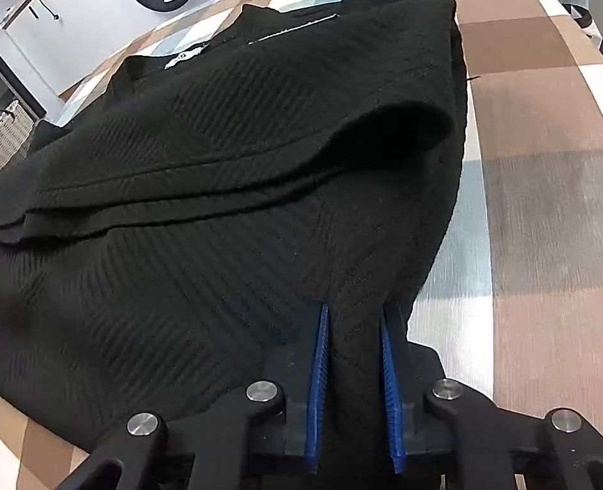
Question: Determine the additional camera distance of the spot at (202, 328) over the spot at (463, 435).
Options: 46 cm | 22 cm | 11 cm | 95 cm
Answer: 11 cm

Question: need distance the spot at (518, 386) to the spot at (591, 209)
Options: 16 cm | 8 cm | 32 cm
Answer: 8 cm

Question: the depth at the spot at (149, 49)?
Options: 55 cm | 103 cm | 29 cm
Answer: 55 cm

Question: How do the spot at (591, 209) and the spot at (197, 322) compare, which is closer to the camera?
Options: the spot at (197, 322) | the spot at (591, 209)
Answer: the spot at (591, 209)

